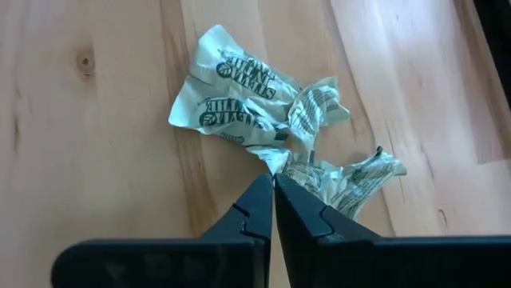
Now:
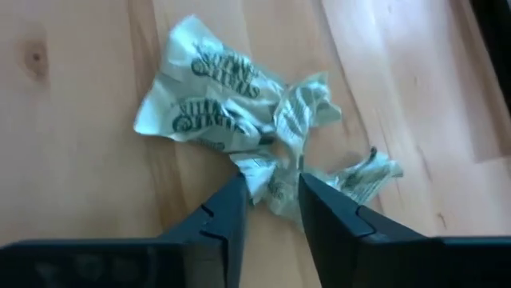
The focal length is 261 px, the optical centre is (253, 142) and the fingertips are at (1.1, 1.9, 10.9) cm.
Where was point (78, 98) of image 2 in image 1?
[120, 97]
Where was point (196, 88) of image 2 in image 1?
[220, 88]
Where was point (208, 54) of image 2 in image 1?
[231, 59]
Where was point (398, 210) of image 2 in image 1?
[400, 203]
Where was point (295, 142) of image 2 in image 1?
[307, 138]
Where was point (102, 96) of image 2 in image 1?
[140, 94]
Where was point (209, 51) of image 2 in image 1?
[232, 56]
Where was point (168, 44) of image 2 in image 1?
[196, 50]
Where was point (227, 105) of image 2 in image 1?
[247, 104]
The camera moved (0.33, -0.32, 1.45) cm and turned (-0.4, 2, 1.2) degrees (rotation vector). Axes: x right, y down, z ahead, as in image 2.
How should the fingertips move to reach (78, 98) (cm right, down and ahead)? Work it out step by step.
In image 1: (120, 97)
Lens distortion: small
Corrected for the turn = (120, 97) rotated by (0.4, -2, -1.2) degrees = (107, 97)
Parallax in x = 107 - 78 = 29 px
Pixels from centre = 107 - 253 = -146 px
Depth = (focal length · move right - pixels from centre · move ahead) / parallax = (261 · 0.33 - (-146) · 1.45) / 29 = (86.13 - (-211.7)) / 29 = 297.83 / 29 = 10.3 cm
Right of the camera = (x - centre x) · depth / focal length = (78 - 253) · 10.3 / 261 = -6.9 cm
Down from the camera = (y - centre y) · depth / focal length = (98 - 142) · 10.3 / 261 = -1.7 cm
Offset = (right, down, depth) - fingertips = (-6.9, -1.7, 10.3) - (1.1, 1.9, 10.9) = (-8.0, -3.6, -0.6) cm
Would closing now pinch that exact spot? no
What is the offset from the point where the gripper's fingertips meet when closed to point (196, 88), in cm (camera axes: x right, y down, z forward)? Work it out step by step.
In image 1: (220, 88)
Lens distortion: small
Corrected for the turn = (220, 88) rotated by (0.4, -2, -1.2) degrees = (209, 87)
Parallax in x = 209 - 196 = 13 px
Pixels from centre = 209 - 253 = -44 px
Depth = (focal length · move right - pixels from centre · move ahead) / parallax = (261 · 0.33 - (-44) · 1.45) / 13 = (86.13 - (-63.8)) / 13 = 149.93 / 13 = 11.5 cm
Right of the camera = (x - centre x) · depth / focal length = (196 - 253) · 11.5 / 261 = -2.5 cm
Down from the camera = (y - centre y) · depth / focal length = (88 - 142) · 11.5 / 261 = -2.4 cm
Offset = (right, down, depth) - fingertips = (-2.5, -2.4, 11.5) - (1.1, 1.9, 10.9) = (-3.6, -4.3, 0.6) cm
Would closing now pinch that exact spot? no
